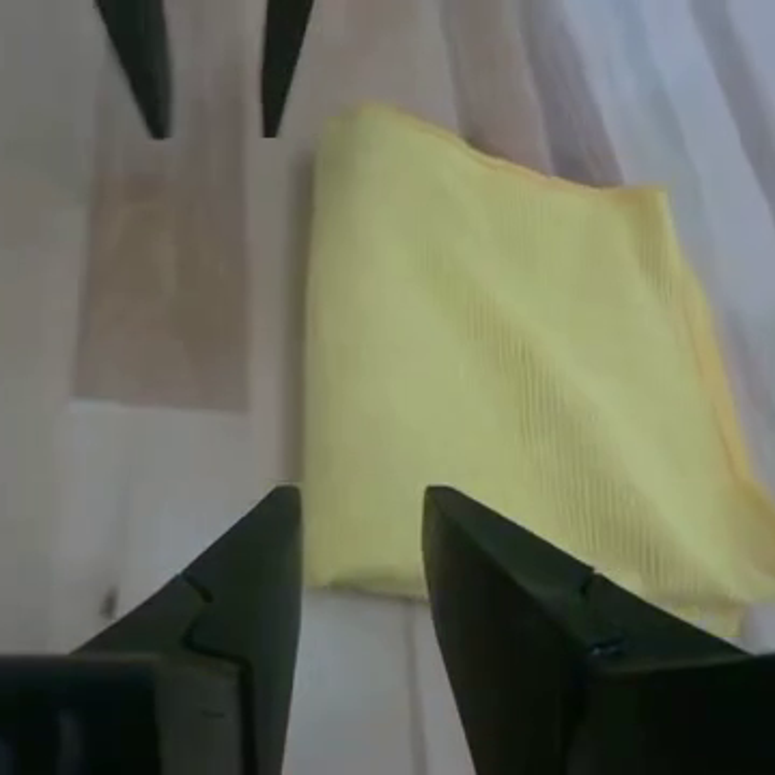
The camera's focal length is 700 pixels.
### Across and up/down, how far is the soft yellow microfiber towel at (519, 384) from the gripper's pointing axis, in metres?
0.060 metres to the right, then 0.020 metres down

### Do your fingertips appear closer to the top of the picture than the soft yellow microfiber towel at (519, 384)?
no

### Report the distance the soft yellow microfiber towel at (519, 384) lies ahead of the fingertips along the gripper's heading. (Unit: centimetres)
11.2 centimetres

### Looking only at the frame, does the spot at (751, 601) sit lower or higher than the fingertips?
lower

